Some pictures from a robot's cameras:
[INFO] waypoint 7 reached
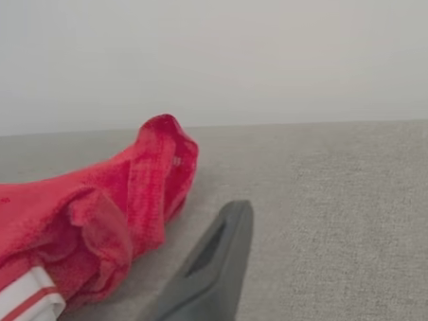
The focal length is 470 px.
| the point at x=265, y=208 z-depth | 0.330 m |
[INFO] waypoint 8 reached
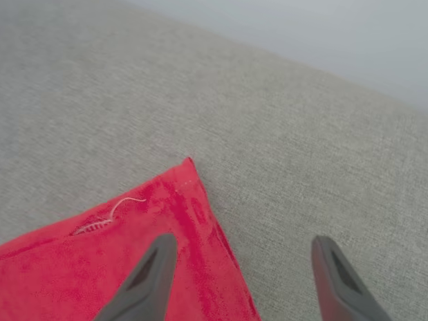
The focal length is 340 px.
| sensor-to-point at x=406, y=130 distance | 0.249 m |
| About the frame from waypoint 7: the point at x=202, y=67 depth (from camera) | 0.644 m |
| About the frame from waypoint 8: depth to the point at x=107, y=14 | 0.327 m |
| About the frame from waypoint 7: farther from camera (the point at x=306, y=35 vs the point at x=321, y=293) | The point at x=306, y=35 |
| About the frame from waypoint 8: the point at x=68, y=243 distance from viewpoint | 0.201 m |
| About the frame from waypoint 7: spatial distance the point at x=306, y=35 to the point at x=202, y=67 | 0.151 m |
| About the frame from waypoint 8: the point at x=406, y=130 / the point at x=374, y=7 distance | 0.163 m |
